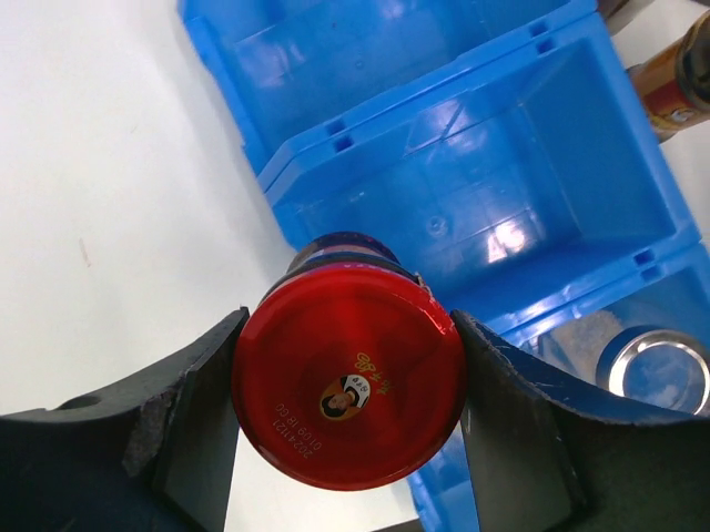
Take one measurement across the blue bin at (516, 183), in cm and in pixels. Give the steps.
Physical span ~ 15.1 cm
Edge pixels: (427, 91), (529, 319)
Apparent span = sqrt((529 - 427)**2 + (319 - 91)**2) = 250 px
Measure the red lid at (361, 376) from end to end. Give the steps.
Physical span ~ 6.3 cm
Edge pixels: (233, 376), (465, 376)
Apparent span = 465 - 233 = 232 px
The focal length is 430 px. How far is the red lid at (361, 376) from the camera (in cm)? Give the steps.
Distance from the camera = focal length * physical span / apparent span = 430 * 6.3 / 232 = 11.7 cm
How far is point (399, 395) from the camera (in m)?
0.117
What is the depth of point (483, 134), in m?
0.366
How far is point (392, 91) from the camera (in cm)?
25.9
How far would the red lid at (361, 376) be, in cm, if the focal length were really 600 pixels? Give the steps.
Distance from the camera = focal length * physical span / apparent span = 600 * 6.3 / 232 = 16.3 cm
